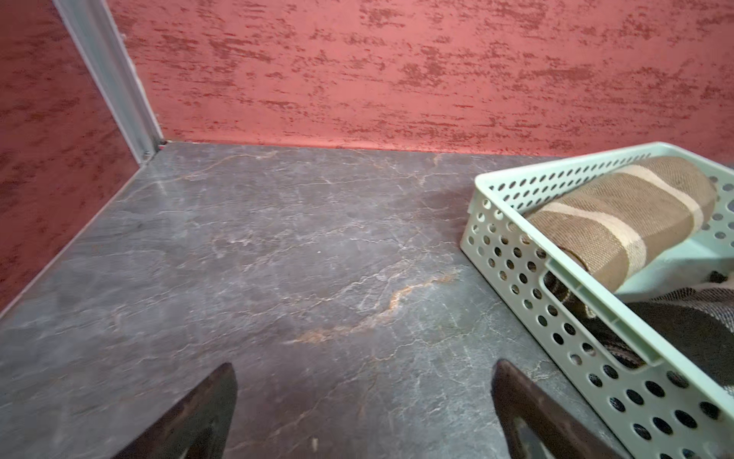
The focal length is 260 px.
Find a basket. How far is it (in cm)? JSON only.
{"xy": [663, 407], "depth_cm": 14.7}
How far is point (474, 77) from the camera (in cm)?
40.3
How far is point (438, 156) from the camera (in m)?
0.436
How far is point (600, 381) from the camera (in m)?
0.186
